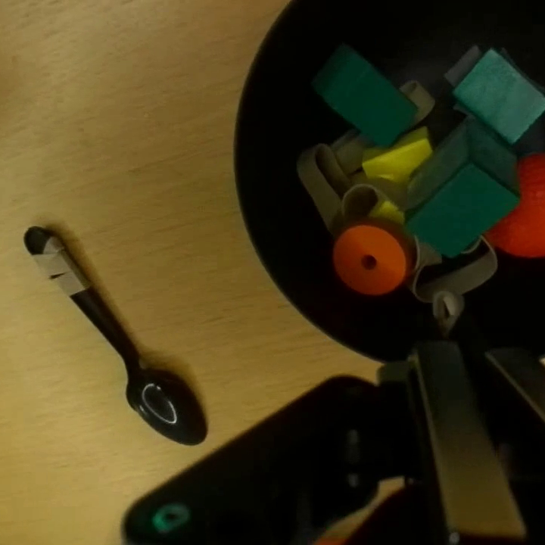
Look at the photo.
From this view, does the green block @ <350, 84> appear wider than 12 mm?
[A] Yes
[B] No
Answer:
[A] Yes
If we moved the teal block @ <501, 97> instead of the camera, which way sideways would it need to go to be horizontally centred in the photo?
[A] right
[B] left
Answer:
[B] left
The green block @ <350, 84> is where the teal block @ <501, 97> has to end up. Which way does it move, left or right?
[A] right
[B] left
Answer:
[B] left
